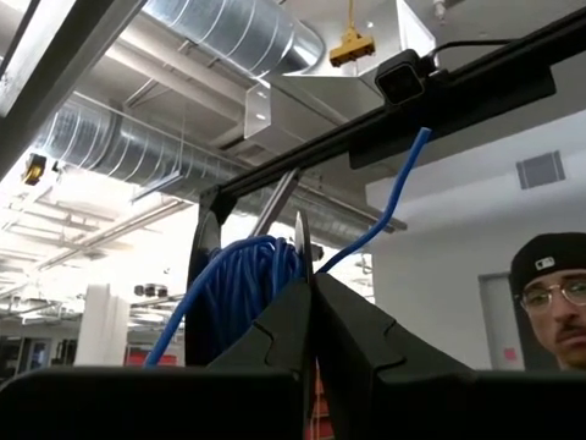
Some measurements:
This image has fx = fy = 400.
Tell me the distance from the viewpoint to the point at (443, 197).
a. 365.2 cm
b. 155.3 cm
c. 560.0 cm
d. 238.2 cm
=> a. 365.2 cm
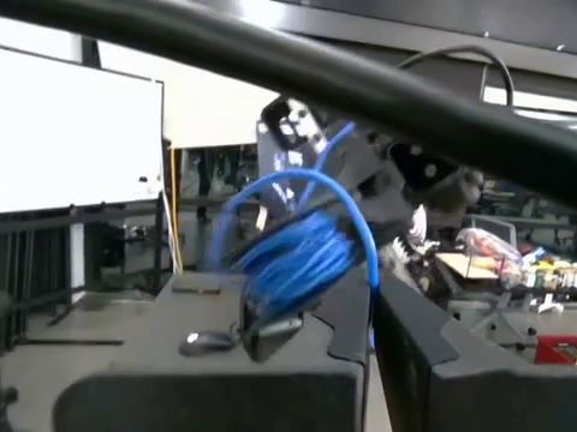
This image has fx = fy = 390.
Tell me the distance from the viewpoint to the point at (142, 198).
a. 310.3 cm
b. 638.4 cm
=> a. 310.3 cm
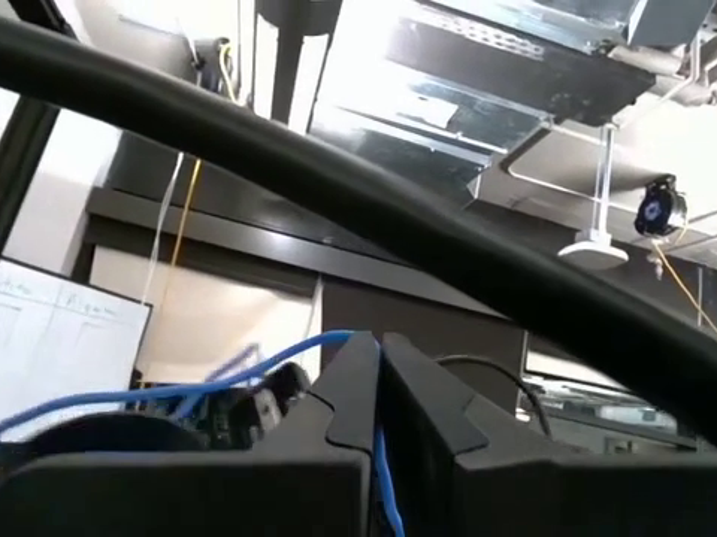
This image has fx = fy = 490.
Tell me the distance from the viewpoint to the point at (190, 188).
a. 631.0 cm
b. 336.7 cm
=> b. 336.7 cm
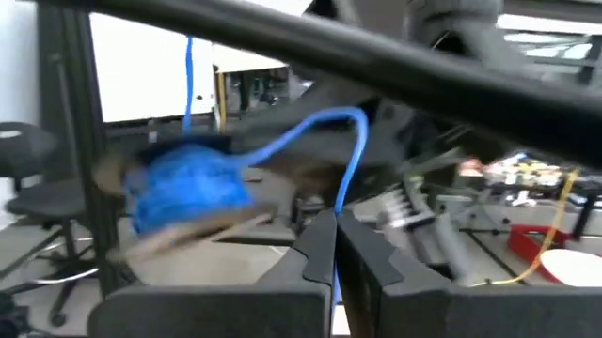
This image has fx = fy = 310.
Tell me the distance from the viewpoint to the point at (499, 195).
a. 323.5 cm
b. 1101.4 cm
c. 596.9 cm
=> a. 323.5 cm
